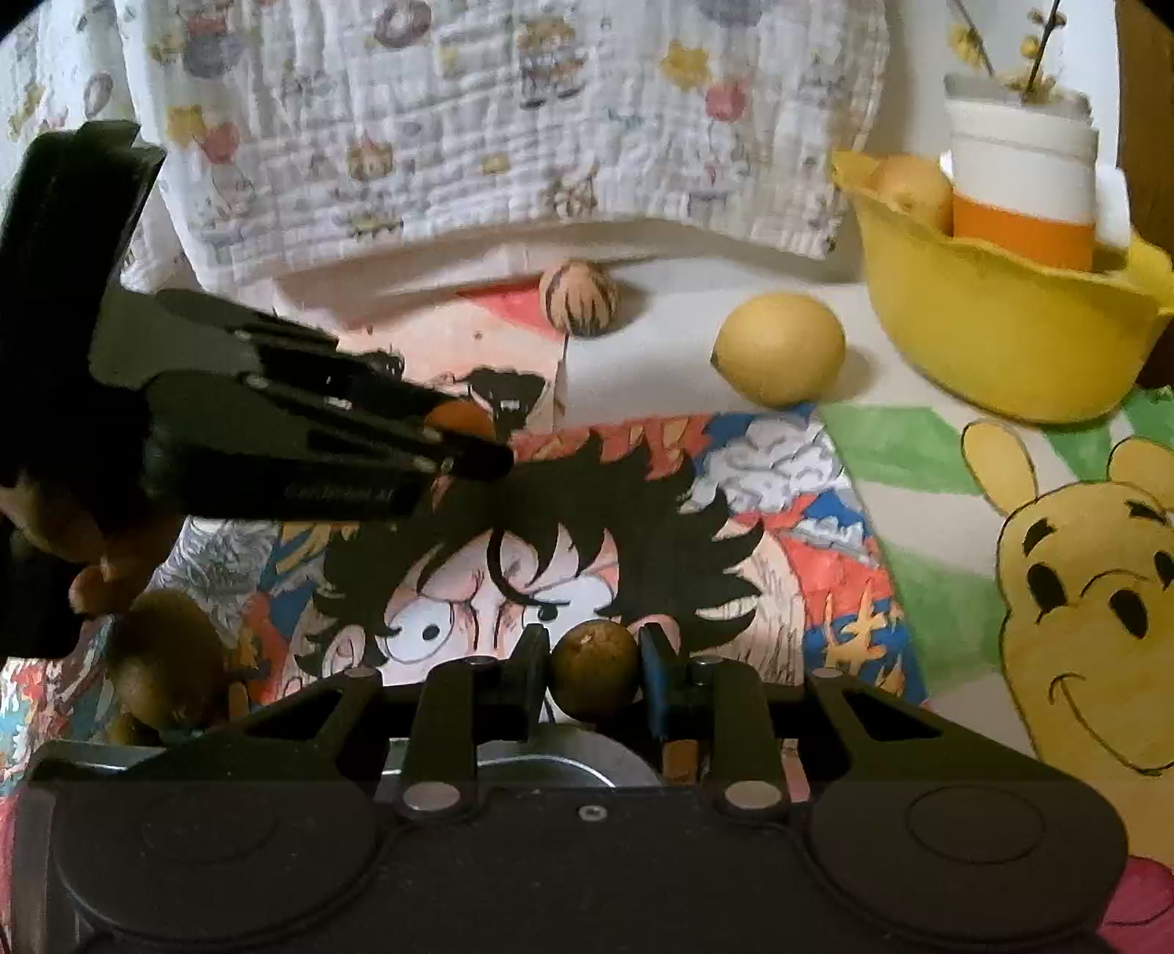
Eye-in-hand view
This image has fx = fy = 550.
The striped fruit at (577, 293) — how wide is it in reality in cm? No need to be exact.
Answer: 5
whats closer to the camera the yellow bowl or the striped fruit at (577, 293)
Answer: yellow bowl
For this photo, is the kiwi at (165, 657) or the small brown fruit at (596, 657) closer to the camera?
Answer: small brown fruit
